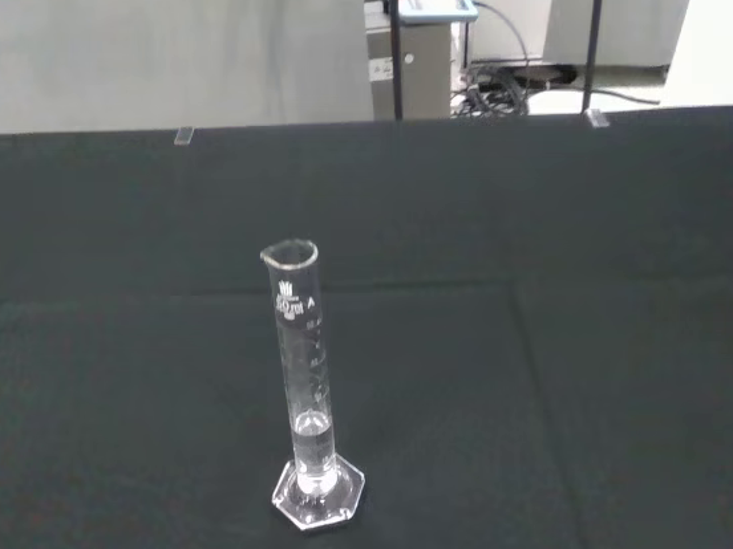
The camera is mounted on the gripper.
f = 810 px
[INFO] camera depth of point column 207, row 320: 69.6cm
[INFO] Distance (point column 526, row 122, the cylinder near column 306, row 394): 61.1cm
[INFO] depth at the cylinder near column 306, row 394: 48.0cm
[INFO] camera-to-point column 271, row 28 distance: 180.1cm
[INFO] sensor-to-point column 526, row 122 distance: 98.4cm
